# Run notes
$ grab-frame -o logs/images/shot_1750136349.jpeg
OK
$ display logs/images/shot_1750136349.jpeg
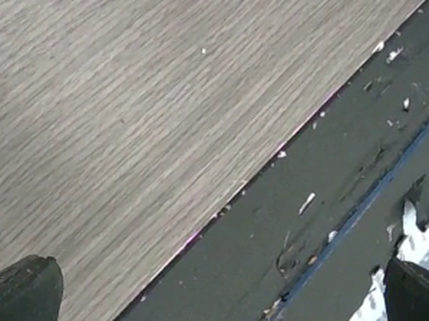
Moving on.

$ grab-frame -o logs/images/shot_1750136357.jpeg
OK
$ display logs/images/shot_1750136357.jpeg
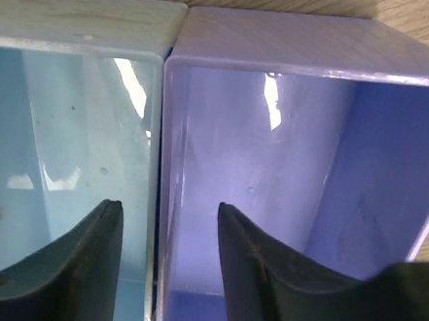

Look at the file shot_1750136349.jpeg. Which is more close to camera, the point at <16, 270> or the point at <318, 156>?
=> the point at <16, 270>
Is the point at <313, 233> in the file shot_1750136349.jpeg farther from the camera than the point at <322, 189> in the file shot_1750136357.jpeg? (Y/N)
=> Y
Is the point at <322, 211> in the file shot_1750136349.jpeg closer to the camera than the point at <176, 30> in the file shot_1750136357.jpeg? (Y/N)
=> N
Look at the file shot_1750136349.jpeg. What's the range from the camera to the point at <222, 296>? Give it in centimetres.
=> approx. 24.1cm
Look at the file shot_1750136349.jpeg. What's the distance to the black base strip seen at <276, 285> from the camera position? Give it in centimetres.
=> approx. 26.1cm
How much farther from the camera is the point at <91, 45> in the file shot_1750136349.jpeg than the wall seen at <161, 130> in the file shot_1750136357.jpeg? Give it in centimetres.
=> 10.0cm
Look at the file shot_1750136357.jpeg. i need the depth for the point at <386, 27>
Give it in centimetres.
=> approx. 13.9cm
